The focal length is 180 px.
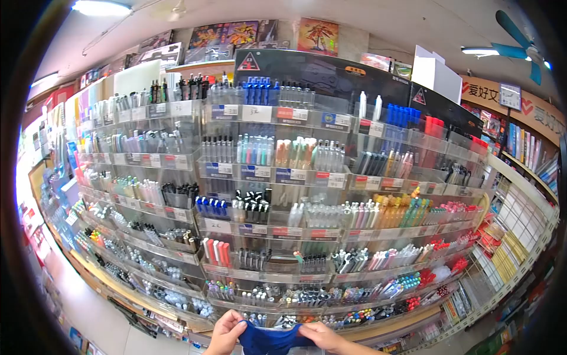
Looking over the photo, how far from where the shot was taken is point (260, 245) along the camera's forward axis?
0.373 m

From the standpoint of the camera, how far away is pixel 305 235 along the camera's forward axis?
33.7 cm

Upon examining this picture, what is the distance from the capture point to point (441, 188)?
0.359 meters

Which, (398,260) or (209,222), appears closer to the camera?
(209,222)

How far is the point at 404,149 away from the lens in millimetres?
362

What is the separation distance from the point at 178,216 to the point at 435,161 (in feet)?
2.137

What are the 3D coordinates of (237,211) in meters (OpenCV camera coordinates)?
(-0.101, 0.059, 0.309)

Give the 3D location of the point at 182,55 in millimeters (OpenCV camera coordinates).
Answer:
(-1246, -1363, 1395)

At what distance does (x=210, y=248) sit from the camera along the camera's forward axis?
0.331m

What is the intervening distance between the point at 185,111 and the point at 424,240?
2.318ft

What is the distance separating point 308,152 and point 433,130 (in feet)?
1.131

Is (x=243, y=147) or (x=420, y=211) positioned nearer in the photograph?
(x=243, y=147)

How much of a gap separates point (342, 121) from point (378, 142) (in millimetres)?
114

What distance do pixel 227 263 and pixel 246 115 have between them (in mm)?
309

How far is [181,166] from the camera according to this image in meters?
0.311

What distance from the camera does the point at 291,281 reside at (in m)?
0.349

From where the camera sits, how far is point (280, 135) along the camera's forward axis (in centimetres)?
35.3

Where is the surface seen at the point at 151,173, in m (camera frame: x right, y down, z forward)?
(-0.336, -0.011, 0.332)

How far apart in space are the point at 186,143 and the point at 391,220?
459 mm

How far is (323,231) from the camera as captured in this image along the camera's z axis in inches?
13.18

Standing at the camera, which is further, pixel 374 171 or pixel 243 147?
pixel 374 171
